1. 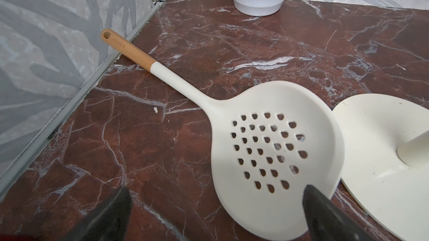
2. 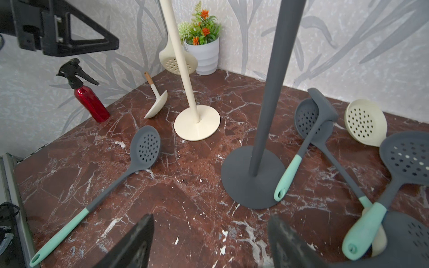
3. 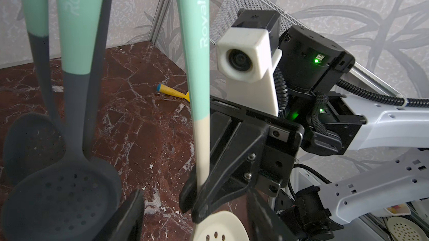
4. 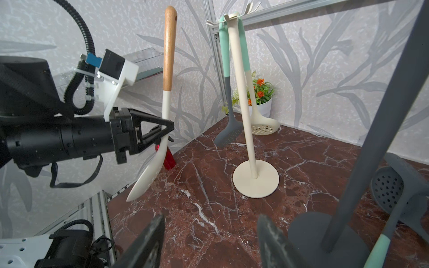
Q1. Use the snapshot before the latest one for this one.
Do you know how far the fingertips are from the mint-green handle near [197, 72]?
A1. 6.4 cm

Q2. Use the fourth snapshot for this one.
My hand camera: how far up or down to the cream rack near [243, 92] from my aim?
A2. Up: 1.6 cm

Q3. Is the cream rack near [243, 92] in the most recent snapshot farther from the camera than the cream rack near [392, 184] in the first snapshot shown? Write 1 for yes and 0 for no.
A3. 1

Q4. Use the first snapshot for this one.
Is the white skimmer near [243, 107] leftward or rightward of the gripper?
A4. Right

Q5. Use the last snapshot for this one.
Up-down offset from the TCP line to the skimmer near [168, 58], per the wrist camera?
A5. Up: 8.2 cm

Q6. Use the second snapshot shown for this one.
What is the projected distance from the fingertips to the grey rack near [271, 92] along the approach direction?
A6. 11.8 cm

